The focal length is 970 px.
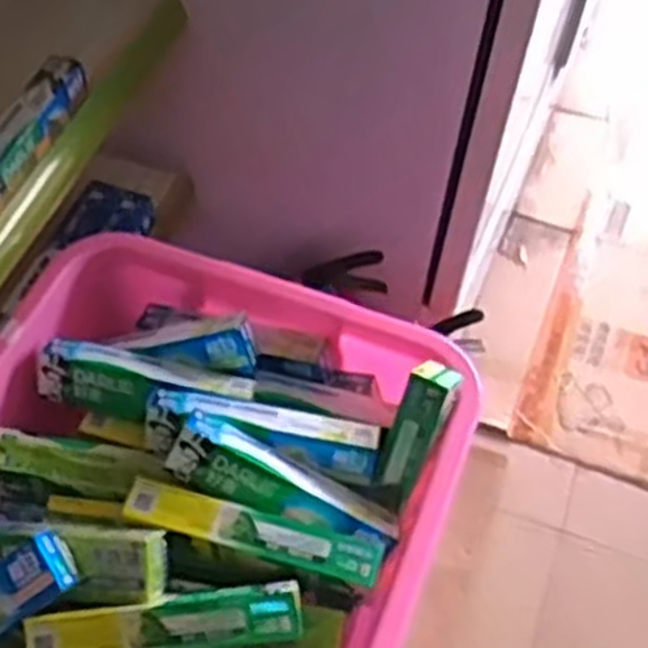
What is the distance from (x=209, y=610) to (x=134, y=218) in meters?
0.618

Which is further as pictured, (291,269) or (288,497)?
(291,269)

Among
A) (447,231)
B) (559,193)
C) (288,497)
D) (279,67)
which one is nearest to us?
(288,497)

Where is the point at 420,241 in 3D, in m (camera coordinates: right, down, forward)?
(0.132, -0.114, 1.366)

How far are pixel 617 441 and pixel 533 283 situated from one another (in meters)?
0.391

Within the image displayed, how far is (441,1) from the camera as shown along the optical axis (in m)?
1.230

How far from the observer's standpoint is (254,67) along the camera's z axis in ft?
4.678

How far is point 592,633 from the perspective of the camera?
1.523 meters

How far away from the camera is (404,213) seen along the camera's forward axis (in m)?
1.386

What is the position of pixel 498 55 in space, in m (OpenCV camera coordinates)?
(0.184, -0.287, 1.057)

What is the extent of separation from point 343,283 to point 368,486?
575mm

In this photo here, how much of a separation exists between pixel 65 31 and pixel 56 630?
756 millimetres

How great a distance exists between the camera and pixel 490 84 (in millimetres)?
1091

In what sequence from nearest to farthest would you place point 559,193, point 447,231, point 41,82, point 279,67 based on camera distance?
point 41,82, point 447,231, point 279,67, point 559,193

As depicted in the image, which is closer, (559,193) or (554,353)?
(554,353)

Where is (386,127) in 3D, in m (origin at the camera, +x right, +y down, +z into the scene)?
(0.086, -0.276, 1.373)

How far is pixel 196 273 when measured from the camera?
0.883 metres

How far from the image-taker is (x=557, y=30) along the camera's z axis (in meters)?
1.583

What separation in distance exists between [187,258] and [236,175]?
65.0cm

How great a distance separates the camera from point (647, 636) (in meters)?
1.521

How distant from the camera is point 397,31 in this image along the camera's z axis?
129.4cm

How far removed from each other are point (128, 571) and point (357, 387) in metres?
0.280

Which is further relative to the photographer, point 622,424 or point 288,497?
point 622,424
